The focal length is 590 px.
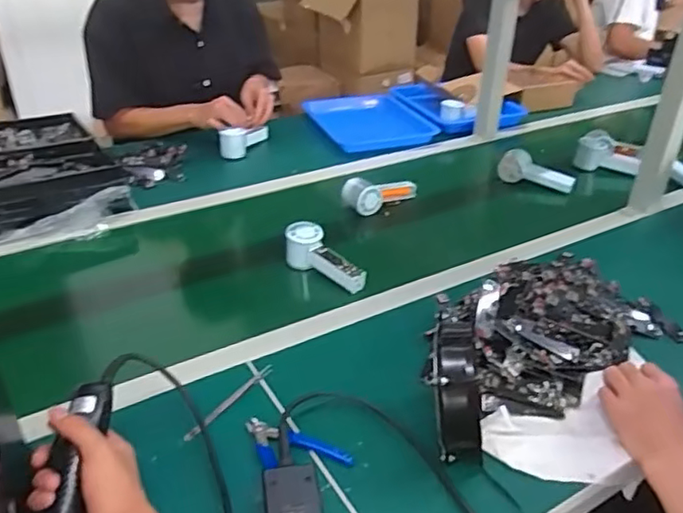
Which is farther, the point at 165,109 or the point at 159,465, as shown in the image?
the point at 165,109

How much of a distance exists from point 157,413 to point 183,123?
2.876 feet

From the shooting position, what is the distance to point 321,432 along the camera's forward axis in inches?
25.45

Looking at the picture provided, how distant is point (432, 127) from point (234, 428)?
1.01 metres

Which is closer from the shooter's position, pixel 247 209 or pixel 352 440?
pixel 352 440

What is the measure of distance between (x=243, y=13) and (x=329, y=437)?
42.74 inches

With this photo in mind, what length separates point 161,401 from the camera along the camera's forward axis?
27.17 inches

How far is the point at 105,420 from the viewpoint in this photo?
1.922 ft

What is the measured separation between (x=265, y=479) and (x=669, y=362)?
54.4cm

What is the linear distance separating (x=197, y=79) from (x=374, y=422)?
42.41 inches

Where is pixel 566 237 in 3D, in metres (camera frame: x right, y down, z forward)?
(0.395, -0.033, 1.041)

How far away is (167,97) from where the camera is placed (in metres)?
1.45

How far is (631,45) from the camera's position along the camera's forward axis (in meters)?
2.18

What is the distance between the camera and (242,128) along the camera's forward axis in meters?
1.34

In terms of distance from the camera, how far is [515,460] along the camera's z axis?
2.047ft

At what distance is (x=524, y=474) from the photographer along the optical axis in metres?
0.61

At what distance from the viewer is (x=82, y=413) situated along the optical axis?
56.6 centimetres

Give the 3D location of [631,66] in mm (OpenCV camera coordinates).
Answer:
(984, -644, 2008)

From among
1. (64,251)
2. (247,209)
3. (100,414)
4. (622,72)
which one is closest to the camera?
(100,414)

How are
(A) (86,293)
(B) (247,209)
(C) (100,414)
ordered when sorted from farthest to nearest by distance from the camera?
1. (B) (247,209)
2. (A) (86,293)
3. (C) (100,414)

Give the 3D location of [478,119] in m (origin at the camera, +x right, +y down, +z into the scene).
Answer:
(0.341, -0.343, 1.481)

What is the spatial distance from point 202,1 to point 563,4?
1.28 m

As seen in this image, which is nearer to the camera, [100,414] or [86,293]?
[100,414]
